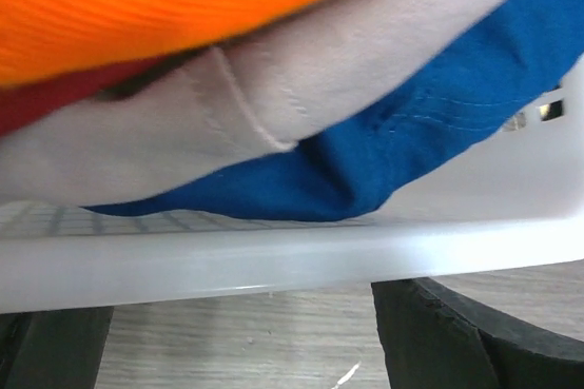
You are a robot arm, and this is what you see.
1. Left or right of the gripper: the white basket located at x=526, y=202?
Right.
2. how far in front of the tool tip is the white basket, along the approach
1.5 centimetres.
